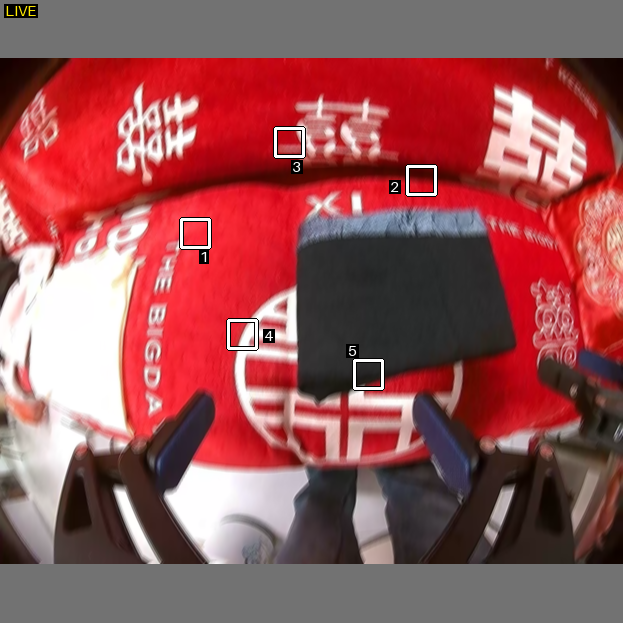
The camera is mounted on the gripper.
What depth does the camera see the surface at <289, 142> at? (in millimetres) 311
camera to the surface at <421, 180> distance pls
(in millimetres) 379
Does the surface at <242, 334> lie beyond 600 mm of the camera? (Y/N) N
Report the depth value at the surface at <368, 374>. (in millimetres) 236
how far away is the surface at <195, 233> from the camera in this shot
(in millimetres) 362
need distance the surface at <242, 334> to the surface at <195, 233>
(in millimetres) 209
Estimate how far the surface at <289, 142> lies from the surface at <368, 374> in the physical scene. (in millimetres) 371
